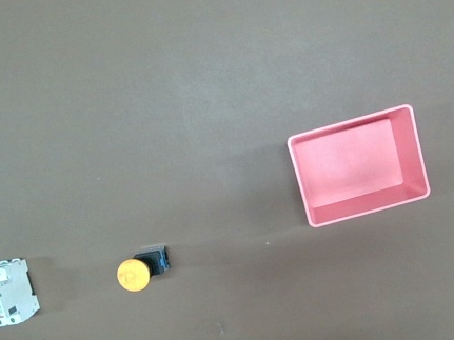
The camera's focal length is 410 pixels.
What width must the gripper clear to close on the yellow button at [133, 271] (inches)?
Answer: roughly 1.5 inches
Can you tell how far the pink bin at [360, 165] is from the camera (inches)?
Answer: It's roughly 20.9 inches from the lens.
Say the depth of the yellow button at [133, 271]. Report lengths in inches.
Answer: Close to 18.5 inches.
